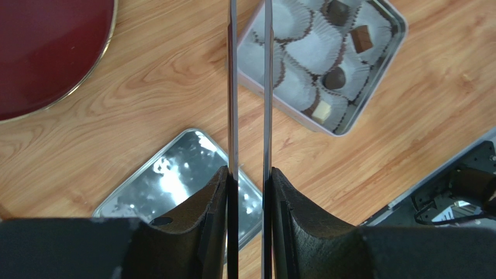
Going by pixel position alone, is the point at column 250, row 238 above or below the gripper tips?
below
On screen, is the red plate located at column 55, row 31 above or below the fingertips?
above
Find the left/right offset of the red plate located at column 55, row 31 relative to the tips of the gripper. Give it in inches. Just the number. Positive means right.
-8.5
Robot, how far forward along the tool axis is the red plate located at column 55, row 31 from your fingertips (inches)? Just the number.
7.3
